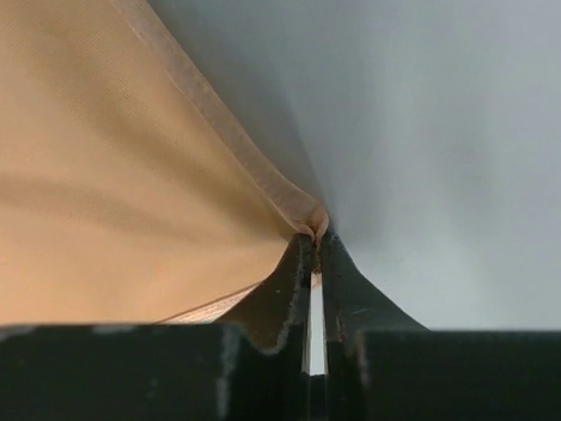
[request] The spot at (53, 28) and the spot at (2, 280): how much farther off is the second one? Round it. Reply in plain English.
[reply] The gap is 6 cm.
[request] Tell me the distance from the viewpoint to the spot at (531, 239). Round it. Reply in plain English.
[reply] About 14 cm from the camera.
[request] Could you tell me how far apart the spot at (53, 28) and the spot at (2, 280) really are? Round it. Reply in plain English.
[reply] 10 cm or so.
